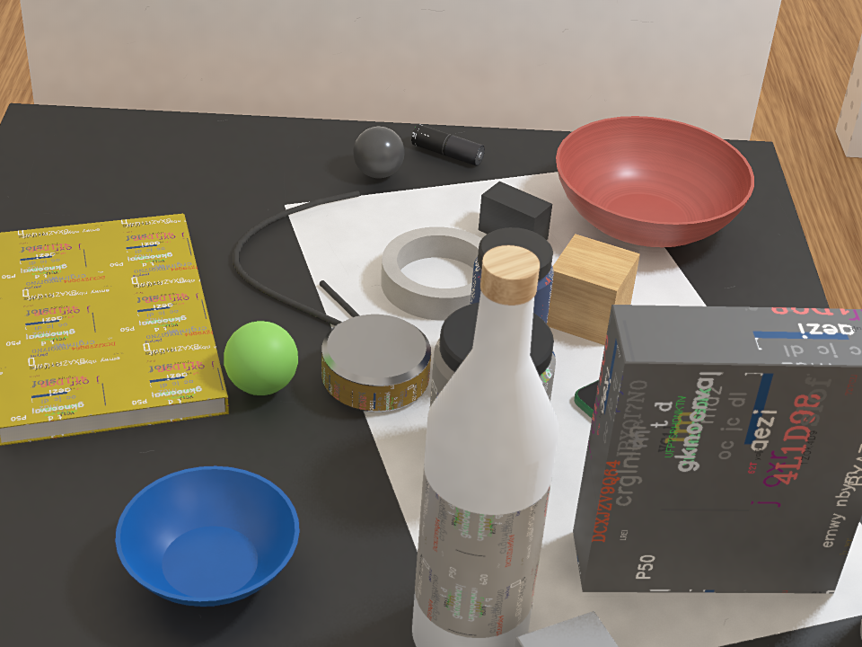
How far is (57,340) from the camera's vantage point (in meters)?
1.115

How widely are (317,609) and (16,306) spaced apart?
384mm

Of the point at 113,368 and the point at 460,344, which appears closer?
the point at 460,344

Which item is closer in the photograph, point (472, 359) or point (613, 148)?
point (472, 359)

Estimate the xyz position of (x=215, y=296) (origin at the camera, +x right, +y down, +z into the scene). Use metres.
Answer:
(-0.181, -0.022, 1.196)

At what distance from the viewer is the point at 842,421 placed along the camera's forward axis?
2.873 ft

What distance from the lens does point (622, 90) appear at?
5.065ft

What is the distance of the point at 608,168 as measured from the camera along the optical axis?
135.2 centimetres

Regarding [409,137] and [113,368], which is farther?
[409,137]

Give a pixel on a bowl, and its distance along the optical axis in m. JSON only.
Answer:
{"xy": [207, 535], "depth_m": 0.984}

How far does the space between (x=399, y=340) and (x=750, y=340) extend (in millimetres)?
331

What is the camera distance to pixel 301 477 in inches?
40.86

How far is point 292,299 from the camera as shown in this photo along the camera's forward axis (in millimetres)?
1191

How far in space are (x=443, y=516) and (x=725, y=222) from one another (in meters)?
0.525

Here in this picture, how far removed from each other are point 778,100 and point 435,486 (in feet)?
7.220

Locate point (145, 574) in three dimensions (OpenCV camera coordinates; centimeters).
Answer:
(-18.8, 16.5, 93.8)

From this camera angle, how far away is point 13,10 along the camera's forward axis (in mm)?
2957

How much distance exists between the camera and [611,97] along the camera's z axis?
5.083 ft

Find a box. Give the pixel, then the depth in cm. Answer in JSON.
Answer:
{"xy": [723, 451], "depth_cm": 88.8}
